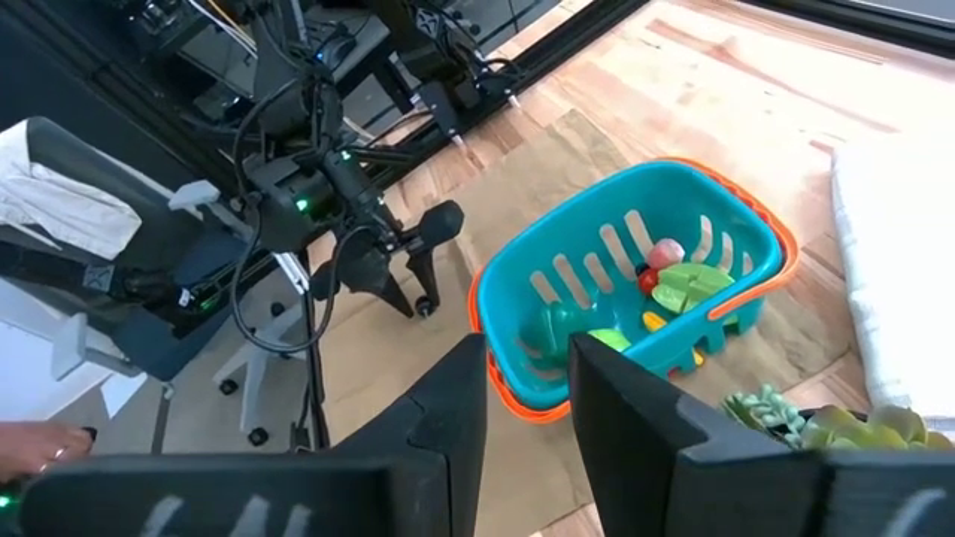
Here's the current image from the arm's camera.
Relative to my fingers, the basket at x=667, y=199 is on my right.
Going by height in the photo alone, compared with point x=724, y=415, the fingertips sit higher.
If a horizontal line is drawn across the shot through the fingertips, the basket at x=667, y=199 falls above it.
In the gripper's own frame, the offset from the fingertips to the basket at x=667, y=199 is 5.9 inches to the right, 1.5 inches down and 13.2 inches forward.
